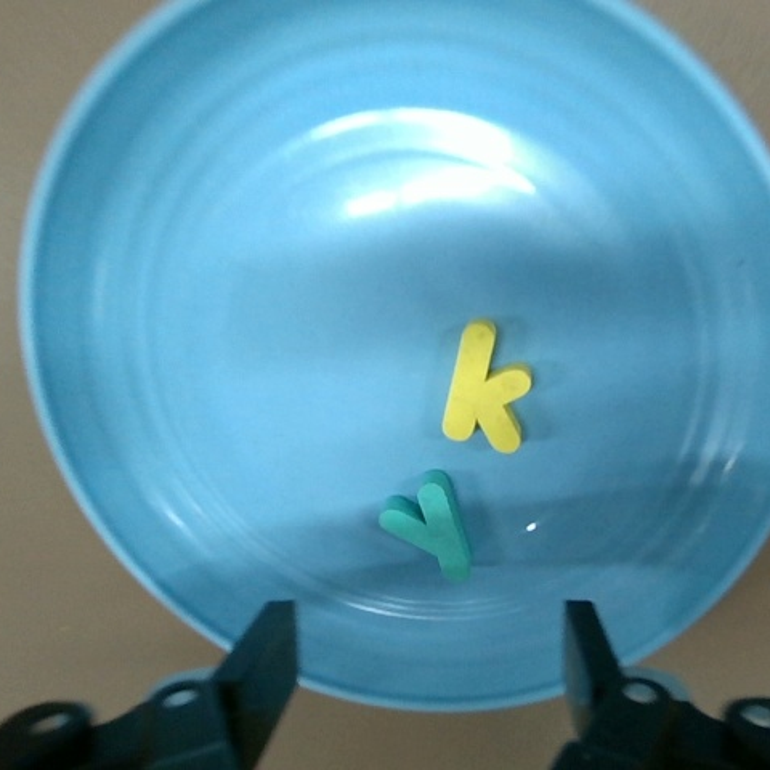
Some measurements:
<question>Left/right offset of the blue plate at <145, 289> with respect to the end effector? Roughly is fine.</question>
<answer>left by 77 mm</answer>
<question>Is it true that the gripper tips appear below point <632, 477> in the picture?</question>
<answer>yes</answer>
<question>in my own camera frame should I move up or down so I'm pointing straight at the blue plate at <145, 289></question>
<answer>up</answer>
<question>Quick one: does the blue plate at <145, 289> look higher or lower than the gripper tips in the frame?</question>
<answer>higher</answer>
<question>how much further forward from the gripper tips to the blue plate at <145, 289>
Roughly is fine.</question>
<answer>around 10 mm</answer>
